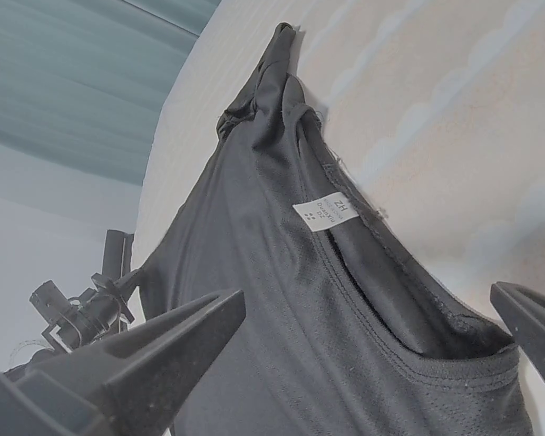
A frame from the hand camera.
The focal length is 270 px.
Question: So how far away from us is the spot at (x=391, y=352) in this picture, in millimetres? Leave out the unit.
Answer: 114

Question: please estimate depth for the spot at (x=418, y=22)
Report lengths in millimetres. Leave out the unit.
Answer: 125

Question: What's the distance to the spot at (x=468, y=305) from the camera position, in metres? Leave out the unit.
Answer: 0.096

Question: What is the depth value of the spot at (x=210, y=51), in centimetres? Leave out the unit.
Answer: 69.6

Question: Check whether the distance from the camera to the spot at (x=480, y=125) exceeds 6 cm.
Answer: yes

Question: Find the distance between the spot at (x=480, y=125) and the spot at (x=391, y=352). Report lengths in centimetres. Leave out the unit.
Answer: 11.3

